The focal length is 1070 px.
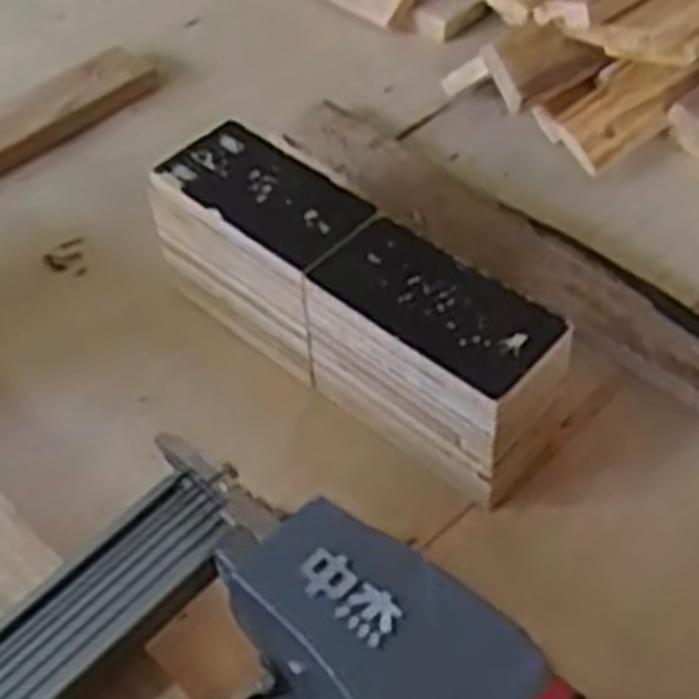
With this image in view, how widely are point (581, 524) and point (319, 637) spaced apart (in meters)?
0.24

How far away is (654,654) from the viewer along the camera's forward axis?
468 millimetres

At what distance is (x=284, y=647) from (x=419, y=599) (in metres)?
0.05

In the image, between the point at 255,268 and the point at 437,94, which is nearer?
the point at 255,268

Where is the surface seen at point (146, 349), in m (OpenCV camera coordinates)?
(-0.108, -0.001, 0.579)

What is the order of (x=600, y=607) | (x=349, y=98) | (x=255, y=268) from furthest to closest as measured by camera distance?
(x=349, y=98), (x=255, y=268), (x=600, y=607)

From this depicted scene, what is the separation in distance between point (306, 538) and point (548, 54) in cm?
46.2

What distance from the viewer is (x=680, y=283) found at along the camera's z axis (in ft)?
2.06

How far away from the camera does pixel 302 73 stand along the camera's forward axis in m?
0.74

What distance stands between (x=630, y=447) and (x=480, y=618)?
27.1cm

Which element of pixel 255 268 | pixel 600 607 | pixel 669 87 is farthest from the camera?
pixel 669 87

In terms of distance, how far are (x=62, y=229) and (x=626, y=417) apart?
35.8 centimetres

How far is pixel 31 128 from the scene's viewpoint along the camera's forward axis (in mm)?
722

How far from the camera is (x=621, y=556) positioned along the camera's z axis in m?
0.50

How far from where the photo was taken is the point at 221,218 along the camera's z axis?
1.773 feet

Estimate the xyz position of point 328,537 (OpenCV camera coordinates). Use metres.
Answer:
(-0.006, 0.056, 0.326)

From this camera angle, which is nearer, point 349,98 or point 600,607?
point 600,607

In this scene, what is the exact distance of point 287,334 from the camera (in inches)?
22.15

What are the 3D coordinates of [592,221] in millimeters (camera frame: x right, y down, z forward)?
(151, -80, 654)

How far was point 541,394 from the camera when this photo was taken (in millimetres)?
498

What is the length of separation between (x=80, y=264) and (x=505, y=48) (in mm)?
296

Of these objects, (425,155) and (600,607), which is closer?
(600,607)

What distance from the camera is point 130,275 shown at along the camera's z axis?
0.62 meters
